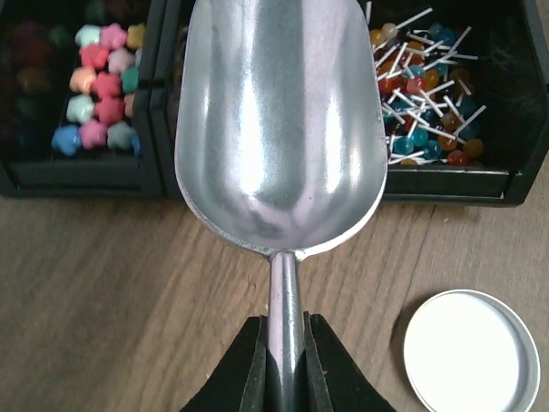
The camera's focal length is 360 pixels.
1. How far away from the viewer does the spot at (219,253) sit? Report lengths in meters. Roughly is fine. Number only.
0.26
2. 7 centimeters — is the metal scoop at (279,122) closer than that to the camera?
No.
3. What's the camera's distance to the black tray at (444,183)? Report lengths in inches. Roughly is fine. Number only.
9
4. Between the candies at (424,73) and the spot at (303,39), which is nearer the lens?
spot at (303,39)
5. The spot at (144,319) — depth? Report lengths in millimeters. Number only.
251
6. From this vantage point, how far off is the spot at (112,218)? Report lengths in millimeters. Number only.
276
